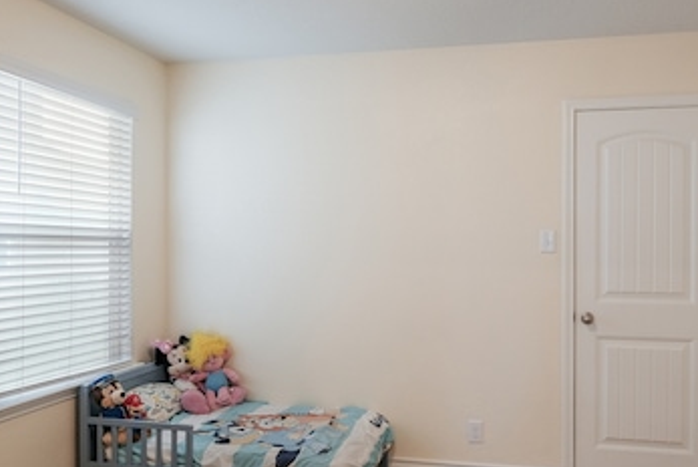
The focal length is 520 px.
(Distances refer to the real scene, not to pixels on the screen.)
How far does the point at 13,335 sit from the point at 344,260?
5.32 ft

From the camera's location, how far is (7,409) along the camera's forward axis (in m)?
2.42

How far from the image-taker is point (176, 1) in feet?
8.46

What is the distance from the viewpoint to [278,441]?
2567mm

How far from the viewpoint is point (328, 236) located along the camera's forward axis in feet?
10.4

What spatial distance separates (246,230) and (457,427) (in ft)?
5.70

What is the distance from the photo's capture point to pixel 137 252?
10.7 ft

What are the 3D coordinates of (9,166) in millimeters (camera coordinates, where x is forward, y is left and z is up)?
(2511, 1463, 286)

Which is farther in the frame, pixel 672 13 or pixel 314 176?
pixel 314 176

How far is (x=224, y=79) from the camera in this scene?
11.1 ft

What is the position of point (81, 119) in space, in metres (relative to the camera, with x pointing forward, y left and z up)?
(2.91, 1.34, 0.57)

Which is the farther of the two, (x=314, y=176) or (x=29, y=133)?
(x=314, y=176)

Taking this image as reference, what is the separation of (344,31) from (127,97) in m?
1.32

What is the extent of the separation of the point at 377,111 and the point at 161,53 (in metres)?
1.34

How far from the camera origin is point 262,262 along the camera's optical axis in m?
3.29

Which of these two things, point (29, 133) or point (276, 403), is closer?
point (29, 133)

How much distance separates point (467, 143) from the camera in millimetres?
2944

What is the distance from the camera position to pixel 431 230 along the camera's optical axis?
2992mm

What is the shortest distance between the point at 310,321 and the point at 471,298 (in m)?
0.98

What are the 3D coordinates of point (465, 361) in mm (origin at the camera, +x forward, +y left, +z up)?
(2901, -686, -739)

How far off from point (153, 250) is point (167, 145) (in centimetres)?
67
